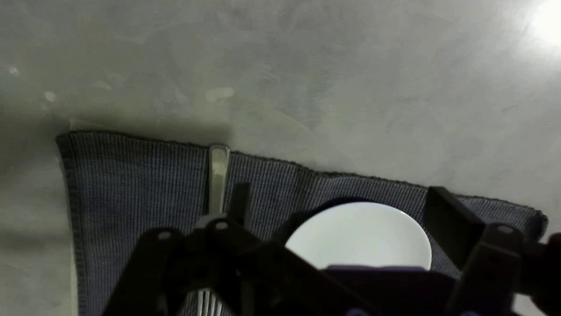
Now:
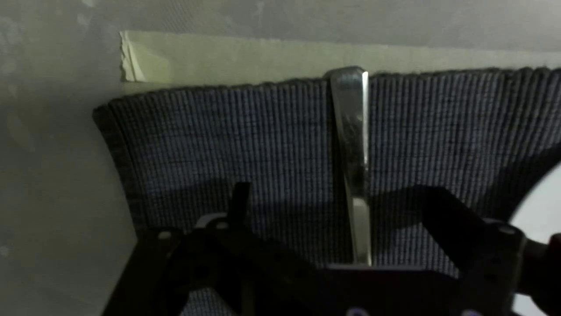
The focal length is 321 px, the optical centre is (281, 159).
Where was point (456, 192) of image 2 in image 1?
[269, 219]
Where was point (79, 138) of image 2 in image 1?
[41, 144]
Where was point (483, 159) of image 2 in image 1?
[284, 206]
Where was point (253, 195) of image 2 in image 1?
[153, 201]
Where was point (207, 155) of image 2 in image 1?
[128, 173]
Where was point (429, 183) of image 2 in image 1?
[256, 212]
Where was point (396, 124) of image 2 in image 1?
[242, 179]
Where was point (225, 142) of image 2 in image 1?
[141, 168]
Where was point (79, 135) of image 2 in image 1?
[41, 142]
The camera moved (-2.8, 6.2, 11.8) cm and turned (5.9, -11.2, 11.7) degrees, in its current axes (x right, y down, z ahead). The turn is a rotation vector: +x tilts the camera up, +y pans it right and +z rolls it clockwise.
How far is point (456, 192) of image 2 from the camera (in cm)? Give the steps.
Match in image 1: (269, 219)
Lens distortion: small
With the camera's turn undone = (269, 219) rotated by (-5.9, 11.2, -11.7) degrees = (349, 250)
Parallax in x = 349 − 456 = -107 px
Pixels from centre = 349 − 281 = 68 px
Depth = (focal length × move right − pixels from centre × move ahead) ÷ parallax = (321 × (-2.8) − 68 × 11.8) ÷ (-107) = (-898.8 − 802.4) ÷ (-107) = -1701.2 ÷ (-107) = 15.9 cm
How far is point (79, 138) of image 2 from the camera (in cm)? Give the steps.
Match in image 1: (41, 144)
Lens distortion: small
With the camera's turn undone = (41, 144) rotated by (-5.9, 11.2, -11.7) degrees = (131, 215)
Parallax in y = 215 − 138 = 77 px
Pixels from centre = 215 − 159 = 56 px
Depth = (focal length × move down − pixels from centre × move ahead) ÷ parallax = (321 × 6.2 − 56 × 11.8) ÷ 77 = (1990.2 − 660.8) ÷ 77 = 1329.4 ÷ 77 = 17.3 cm
